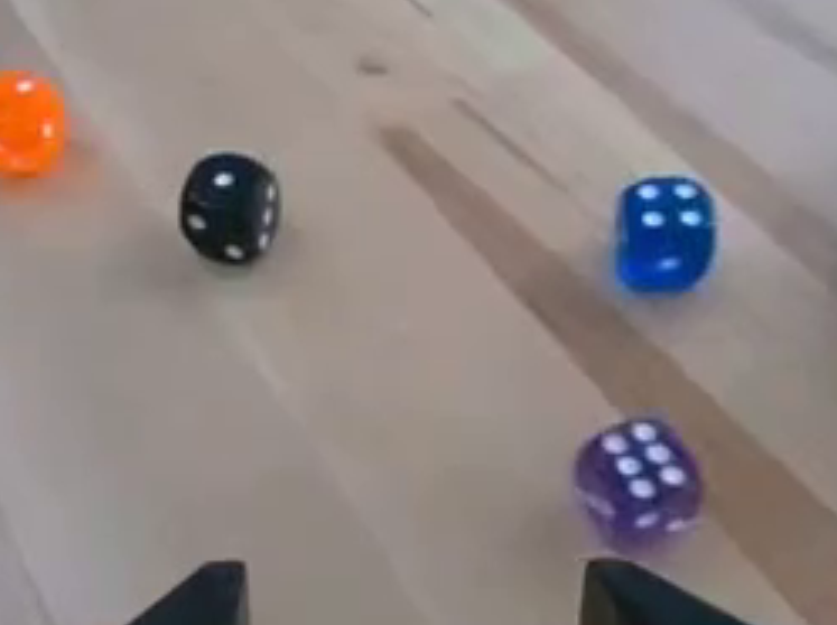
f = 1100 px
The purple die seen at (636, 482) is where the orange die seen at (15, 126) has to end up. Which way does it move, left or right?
right

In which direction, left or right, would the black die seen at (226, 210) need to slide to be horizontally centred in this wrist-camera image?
right

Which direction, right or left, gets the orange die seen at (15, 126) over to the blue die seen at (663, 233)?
right

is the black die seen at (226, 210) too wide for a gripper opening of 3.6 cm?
no

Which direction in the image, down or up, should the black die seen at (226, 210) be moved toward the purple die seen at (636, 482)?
down

